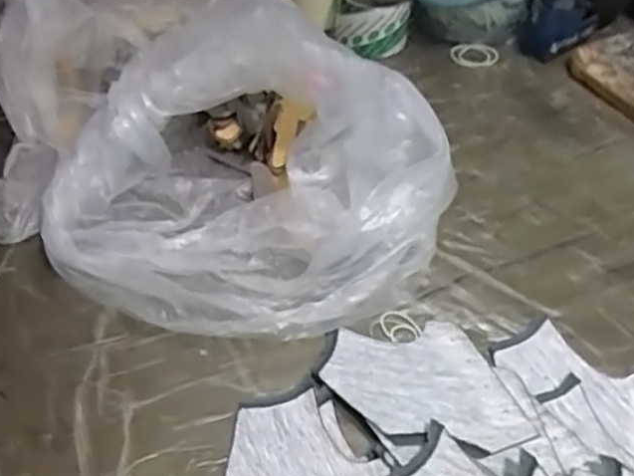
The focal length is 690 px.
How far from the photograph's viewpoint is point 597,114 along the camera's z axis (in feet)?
2.346

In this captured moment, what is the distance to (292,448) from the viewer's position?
0.440 metres

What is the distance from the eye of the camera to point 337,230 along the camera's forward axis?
52.3 centimetres

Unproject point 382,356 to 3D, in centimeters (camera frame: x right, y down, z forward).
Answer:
(4.5, 8.3, 49.7)

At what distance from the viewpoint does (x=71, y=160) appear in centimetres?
54.6

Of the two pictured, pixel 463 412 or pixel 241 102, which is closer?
pixel 463 412

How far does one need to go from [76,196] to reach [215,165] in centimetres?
15.0

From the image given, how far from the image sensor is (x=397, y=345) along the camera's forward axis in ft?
1.659

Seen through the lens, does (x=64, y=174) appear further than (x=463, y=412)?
Yes

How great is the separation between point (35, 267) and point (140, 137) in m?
0.134

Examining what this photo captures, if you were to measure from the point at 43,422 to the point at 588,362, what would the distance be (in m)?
0.371

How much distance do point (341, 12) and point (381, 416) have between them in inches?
18.33

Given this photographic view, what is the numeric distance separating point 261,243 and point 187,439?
0.165 meters

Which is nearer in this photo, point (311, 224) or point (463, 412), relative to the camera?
point (463, 412)

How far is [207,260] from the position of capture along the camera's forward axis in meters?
0.539

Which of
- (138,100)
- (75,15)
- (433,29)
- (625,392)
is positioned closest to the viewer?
(625,392)

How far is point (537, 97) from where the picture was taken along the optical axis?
73.6cm

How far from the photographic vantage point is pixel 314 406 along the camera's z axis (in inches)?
18.00

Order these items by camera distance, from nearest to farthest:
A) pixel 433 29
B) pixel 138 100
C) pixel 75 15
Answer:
pixel 138 100, pixel 75 15, pixel 433 29

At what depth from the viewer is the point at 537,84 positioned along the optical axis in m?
0.755

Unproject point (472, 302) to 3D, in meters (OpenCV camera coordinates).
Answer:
(0.115, 0.048, 0.540)

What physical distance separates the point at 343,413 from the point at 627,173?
0.362 meters

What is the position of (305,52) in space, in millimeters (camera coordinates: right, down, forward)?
(-10, -136, 510)
